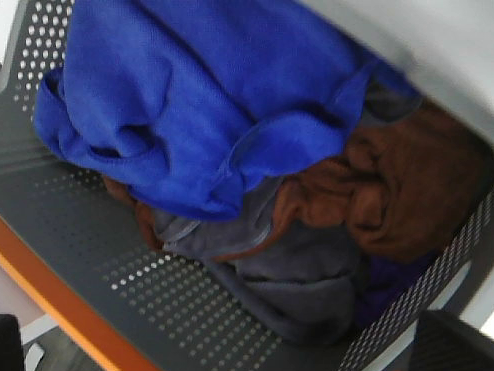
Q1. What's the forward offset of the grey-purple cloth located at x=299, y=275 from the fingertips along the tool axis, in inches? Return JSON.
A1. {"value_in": 10.3}

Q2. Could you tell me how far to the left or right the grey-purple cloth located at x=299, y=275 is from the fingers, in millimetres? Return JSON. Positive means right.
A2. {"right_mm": 72}

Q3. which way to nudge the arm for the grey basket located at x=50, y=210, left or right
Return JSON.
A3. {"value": "left"}

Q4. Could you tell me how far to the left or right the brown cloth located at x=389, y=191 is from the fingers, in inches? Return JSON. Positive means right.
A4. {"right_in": 5.4}

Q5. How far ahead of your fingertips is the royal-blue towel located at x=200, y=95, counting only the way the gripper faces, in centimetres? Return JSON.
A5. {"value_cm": 28.8}

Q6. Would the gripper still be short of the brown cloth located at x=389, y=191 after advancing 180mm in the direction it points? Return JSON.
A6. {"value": true}

